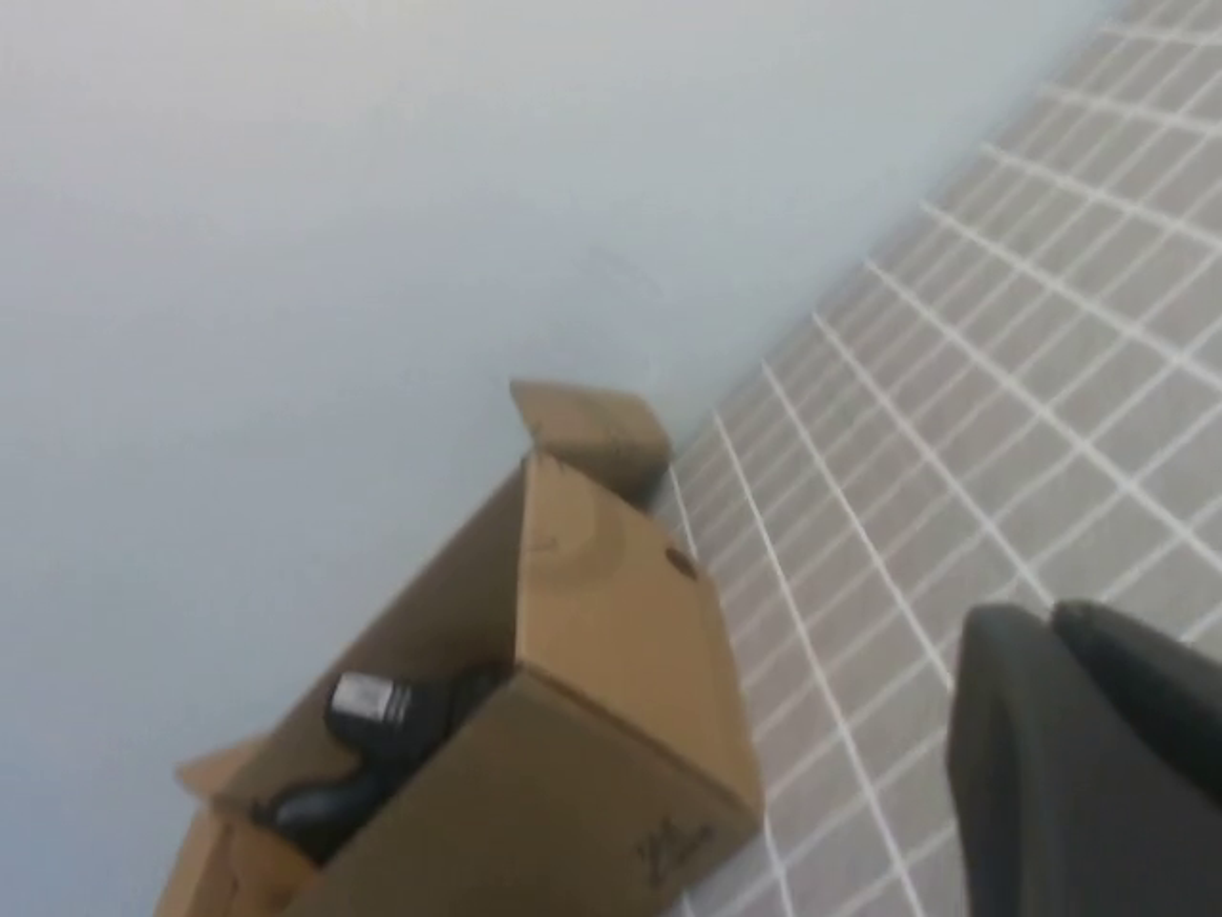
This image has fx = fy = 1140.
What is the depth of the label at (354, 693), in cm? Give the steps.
Real size ≈ 2.9 cm
Opposite edges: (335, 689), (390, 701)
Size in pixels = √((390 − 335)² + (701 − 689)²) = 56 px
Depth = focal length × real size / size in pixels = 1140 × 2.9 / 56 = 59.0 cm
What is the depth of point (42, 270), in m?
0.738
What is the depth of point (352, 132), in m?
0.715
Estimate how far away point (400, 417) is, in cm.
79.2
